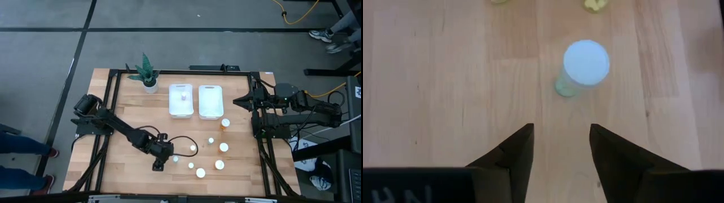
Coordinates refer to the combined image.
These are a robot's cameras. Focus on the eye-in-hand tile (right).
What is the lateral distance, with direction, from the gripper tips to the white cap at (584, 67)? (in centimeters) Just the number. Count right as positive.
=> 1.2
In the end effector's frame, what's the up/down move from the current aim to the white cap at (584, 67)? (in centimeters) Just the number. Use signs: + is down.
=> -3.9
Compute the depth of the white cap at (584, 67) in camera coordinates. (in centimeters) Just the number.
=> 10.2
